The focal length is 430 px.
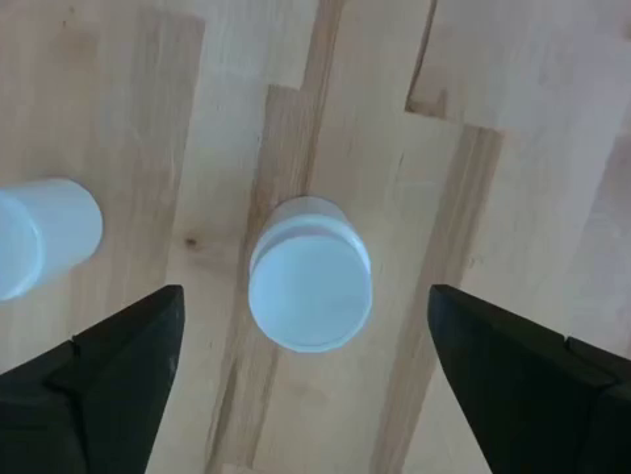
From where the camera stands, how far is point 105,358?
0.215 ft

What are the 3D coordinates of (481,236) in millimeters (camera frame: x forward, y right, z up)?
(195, 73, 0)

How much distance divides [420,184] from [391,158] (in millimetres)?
17

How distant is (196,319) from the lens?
0.651ft

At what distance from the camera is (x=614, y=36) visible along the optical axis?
7.08 inches

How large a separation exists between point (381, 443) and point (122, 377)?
7.01 inches

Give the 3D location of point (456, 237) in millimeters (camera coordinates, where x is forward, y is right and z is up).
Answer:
(195, 62, 0)

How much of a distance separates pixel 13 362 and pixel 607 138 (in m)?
0.292

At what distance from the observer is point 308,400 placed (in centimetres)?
21.0

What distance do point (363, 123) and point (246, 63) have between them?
55 millimetres

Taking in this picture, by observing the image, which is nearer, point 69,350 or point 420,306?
point 69,350

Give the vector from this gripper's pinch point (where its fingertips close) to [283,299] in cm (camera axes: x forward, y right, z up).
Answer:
(0.9, -1.0, 0.0)

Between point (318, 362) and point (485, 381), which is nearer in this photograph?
point (485, 381)

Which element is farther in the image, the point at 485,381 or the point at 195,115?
the point at 195,115

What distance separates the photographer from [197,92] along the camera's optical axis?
17.7 cm

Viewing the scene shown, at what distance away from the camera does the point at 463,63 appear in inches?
7.07

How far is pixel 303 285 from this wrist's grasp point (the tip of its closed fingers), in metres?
0.011

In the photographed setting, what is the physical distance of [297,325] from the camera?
0.120m

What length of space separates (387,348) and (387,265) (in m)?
0.041

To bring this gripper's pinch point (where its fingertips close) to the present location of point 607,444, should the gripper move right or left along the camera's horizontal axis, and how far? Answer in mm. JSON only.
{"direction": "right", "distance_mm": 39}

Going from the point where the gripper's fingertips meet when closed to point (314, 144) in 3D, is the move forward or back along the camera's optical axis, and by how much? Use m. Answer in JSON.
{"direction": "forward", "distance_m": 0.074}

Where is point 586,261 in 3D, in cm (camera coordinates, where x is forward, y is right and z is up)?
(20.0, 12.0, -1.1)

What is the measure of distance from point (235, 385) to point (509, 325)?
0.506 ft

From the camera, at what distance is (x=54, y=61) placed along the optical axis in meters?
0.171

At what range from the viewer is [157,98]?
0.580 ft
